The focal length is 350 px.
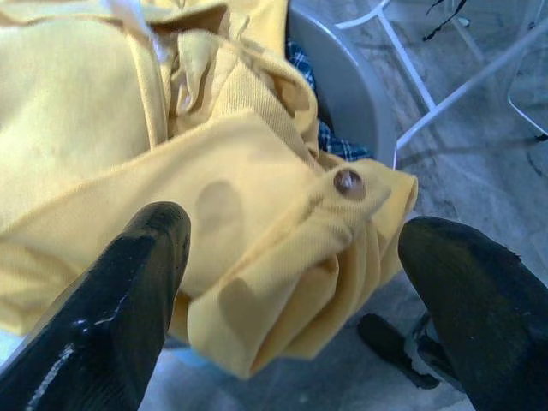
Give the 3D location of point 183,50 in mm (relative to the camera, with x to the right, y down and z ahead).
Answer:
(-46, -76, 171)

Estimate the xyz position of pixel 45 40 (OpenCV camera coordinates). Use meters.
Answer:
(-0.107, -0.076, 0.161)

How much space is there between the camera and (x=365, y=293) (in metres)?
0.181

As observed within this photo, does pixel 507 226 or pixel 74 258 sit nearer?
pixel 74 258

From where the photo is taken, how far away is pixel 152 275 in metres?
0.072

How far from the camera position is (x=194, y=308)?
0.131 m

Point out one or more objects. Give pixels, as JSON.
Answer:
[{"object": "brown button", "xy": [349, 181]}]

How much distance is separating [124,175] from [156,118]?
1.42 inches

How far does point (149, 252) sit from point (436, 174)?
3.307 ft

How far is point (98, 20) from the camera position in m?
0.163

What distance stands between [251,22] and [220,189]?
8.49 inches

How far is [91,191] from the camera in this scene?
13.3cm

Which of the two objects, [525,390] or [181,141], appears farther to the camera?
[181,141]

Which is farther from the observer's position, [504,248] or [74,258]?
[74,258]

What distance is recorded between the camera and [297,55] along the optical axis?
12.31 inches

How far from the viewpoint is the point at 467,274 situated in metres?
0.074

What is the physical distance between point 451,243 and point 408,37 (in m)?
1.279

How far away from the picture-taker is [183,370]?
72.3 cm
